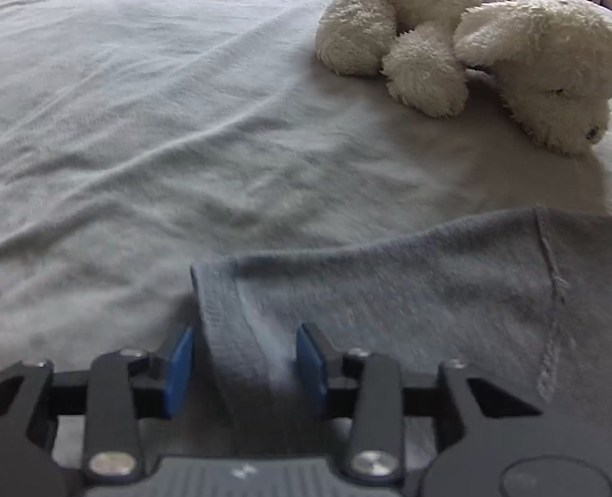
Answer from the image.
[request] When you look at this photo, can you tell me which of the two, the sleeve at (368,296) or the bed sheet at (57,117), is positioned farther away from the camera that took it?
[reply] I think the bed sheet.
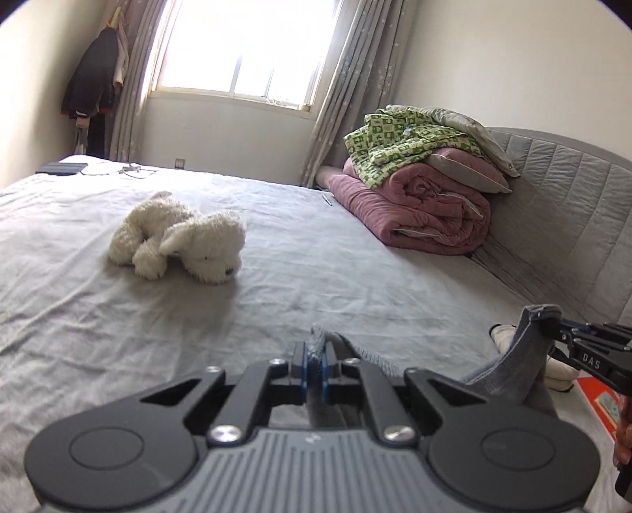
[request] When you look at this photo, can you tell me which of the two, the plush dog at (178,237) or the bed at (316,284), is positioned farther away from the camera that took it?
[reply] I think the bed.
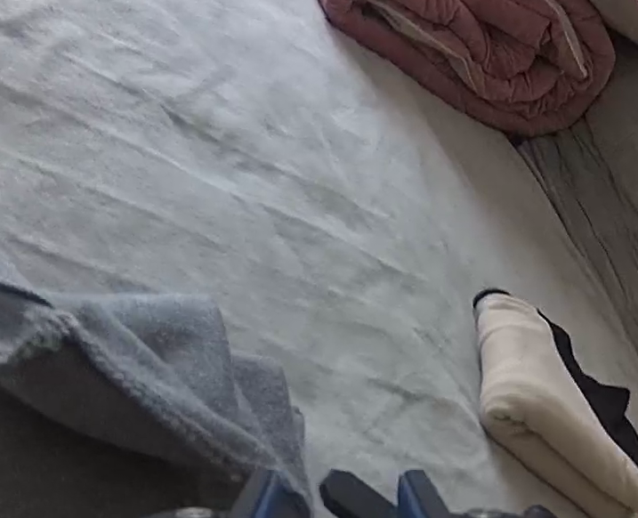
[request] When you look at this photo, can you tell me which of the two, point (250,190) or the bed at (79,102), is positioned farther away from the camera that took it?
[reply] I think point (250,190).
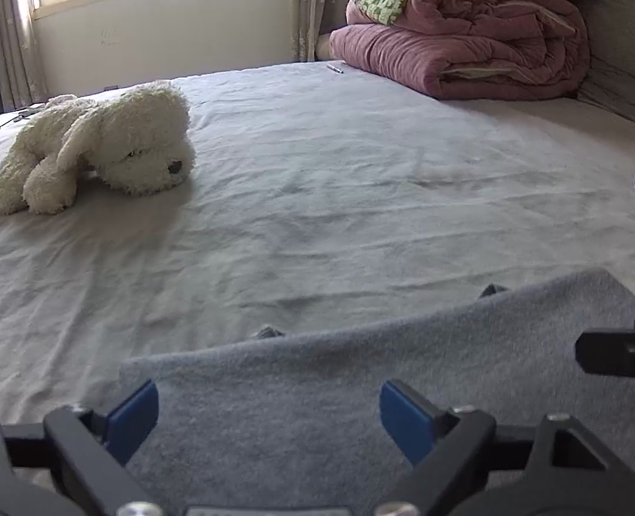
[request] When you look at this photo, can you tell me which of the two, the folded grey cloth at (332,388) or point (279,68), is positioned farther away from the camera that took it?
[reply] I think point (279,68).
